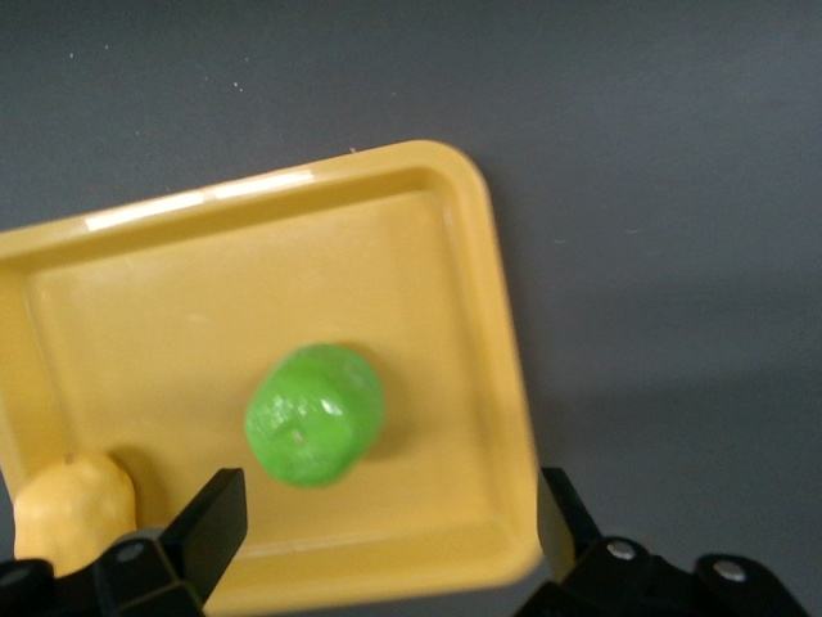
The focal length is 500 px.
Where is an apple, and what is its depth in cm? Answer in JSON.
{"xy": [315, 414], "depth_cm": 24.2}
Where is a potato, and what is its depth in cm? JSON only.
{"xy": [71, 508], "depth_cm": 29.4}
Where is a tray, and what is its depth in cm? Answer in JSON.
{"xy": [500, 321], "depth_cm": 27.2}
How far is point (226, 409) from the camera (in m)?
0.318
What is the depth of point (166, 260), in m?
0.308
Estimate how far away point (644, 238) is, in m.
0.286
